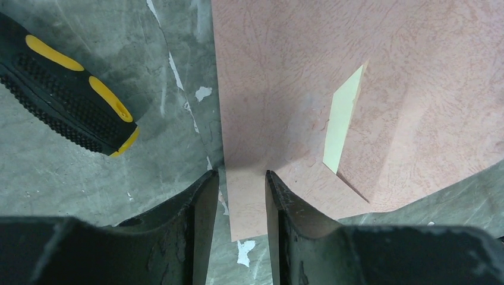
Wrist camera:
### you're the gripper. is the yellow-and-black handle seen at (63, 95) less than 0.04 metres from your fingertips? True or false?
false

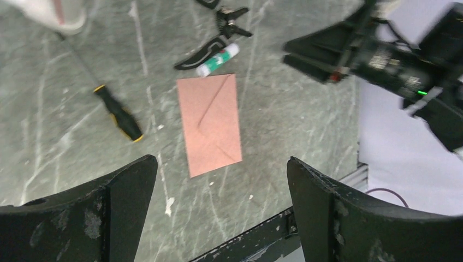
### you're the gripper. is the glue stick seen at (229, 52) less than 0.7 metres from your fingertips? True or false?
true

